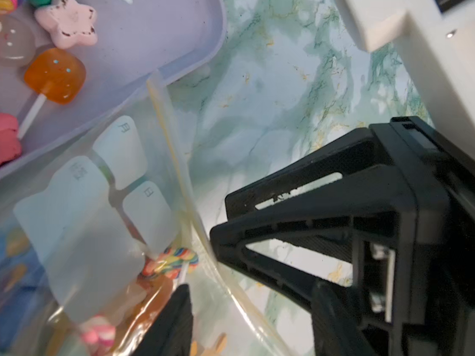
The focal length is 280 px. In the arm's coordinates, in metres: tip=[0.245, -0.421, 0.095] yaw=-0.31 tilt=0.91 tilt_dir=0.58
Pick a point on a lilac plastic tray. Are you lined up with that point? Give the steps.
Lilac plastic tray: at (158, 43)
Going straight down, the gripper lands at: (181, 270)
Gap right in the picture ≈ -0.009 m
Gap up in the picture ≈ 0.114 m
Picture right, in the arm's axes = (cos(yaw), sin(yaw)) = (cos(-0.31), sin(-0.31)) = (0.952, -0.305)
Picture up, in the arm's axes = (-sin(yaw), cos(yaw)) = (0.305, 0.952)
Move = gap right × picture right + gap up × picture up = -0.009 × (0.952, -0.305) + 0.114 × (0.305, 0.952) = (0.026, 0.111) m
Target = tip + move = (0.245, -0.421) + (0.026, 0.111) = (0.271, -0.310) m
Distance to move = √(0.026² + 0.111²) = 0.114 m
Lined up (within 0.02 m)? 0.114 ≥ 0.02, so no
